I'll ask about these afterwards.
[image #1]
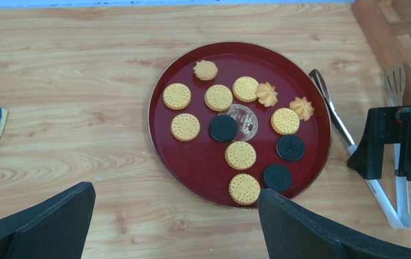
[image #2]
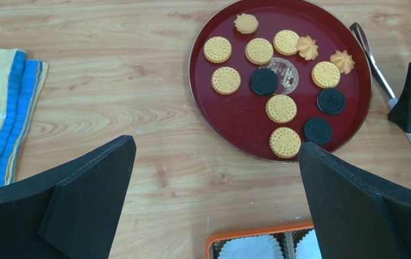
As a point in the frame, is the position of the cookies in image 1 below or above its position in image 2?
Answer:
below
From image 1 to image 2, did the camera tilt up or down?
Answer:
down
